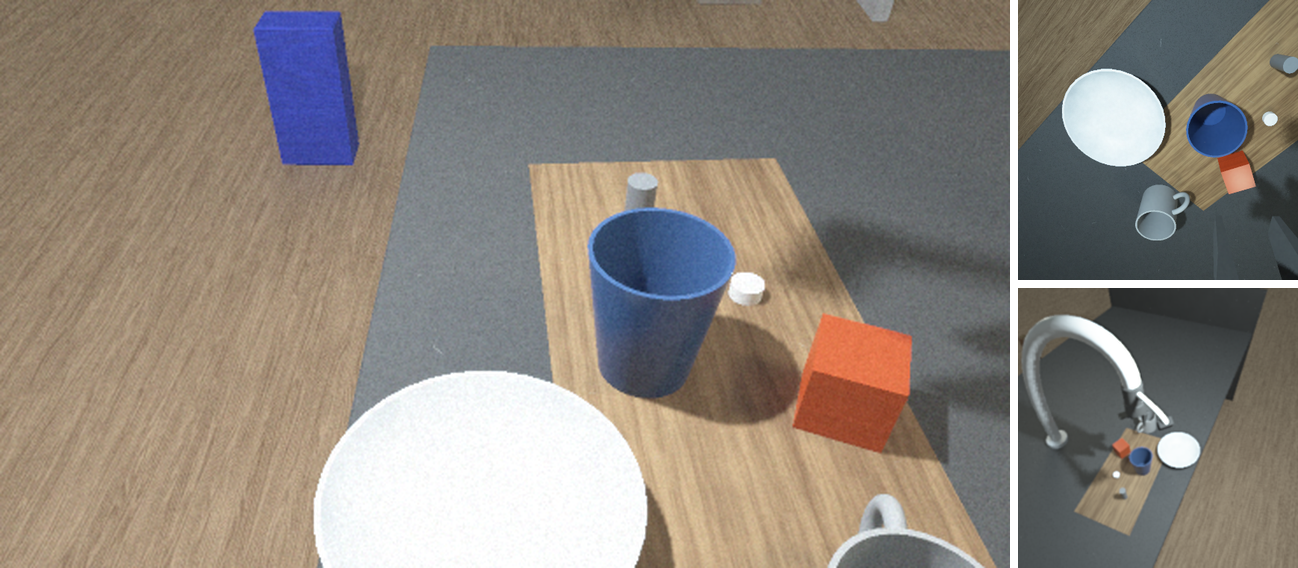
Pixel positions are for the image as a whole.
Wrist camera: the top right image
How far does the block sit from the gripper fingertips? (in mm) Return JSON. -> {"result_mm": 256}
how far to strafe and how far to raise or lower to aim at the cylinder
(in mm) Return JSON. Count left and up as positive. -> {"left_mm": -101, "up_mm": 70}
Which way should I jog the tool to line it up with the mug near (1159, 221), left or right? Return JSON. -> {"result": "left"}
